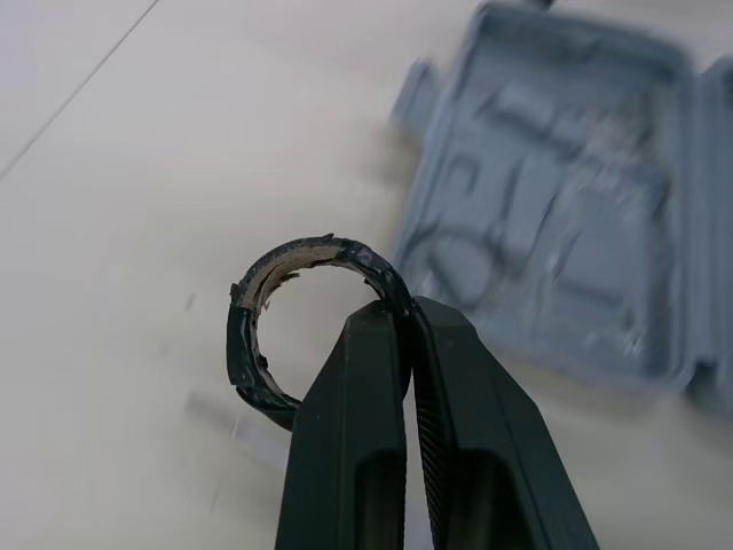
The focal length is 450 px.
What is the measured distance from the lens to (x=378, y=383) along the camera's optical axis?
0.220 feet

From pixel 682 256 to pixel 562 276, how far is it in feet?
0.172

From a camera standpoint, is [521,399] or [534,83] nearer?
[521,399]

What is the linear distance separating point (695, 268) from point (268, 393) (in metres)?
0.188

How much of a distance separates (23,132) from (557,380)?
1.005 feet

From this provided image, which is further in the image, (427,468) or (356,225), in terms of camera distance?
(356,225)

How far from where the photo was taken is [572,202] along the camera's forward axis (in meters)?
0.208

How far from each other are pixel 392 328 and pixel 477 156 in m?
0.162

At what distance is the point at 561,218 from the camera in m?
0.204

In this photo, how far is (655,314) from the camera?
182 millimetres

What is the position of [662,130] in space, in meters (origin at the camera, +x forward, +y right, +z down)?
(0.226, 0.153, -0.075)

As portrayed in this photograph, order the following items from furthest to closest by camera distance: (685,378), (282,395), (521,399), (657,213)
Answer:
1. (657,213)
2. (685,378)
3. (282,395)
4. (521,399)

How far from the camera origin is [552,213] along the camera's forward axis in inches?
8.07

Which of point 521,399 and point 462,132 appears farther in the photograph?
point 462,132

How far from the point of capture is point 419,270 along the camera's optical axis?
0.190 metres

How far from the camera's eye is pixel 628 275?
0.192 meters

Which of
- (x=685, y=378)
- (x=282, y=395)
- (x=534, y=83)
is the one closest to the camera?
(x=282, y=395)

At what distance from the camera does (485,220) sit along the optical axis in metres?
0.202

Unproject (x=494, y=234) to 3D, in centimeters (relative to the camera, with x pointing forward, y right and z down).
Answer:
(19.8, 5.8, -1.9)

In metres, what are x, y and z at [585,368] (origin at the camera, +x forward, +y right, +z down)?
(0.175, 0.087, 0.036)

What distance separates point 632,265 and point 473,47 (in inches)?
5.70

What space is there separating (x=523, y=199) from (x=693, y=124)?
0.343 ft

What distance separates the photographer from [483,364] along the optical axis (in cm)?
7.0
